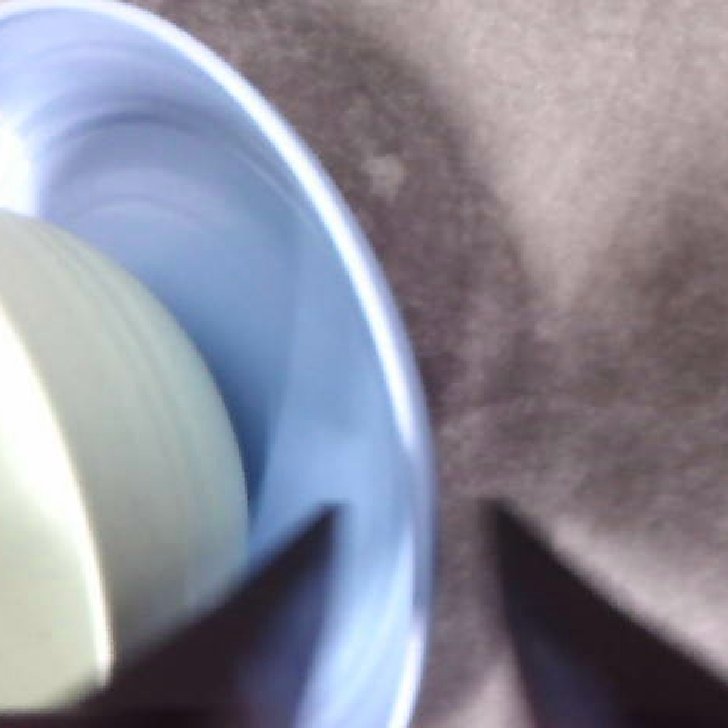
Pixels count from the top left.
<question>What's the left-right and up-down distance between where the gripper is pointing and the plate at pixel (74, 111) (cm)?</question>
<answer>7.4 centimetres left / 6.7 centimetres up.</answer>
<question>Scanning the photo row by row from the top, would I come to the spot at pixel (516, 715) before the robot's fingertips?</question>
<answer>No.</answer>
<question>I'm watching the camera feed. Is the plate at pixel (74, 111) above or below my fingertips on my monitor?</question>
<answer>Above.</answer>
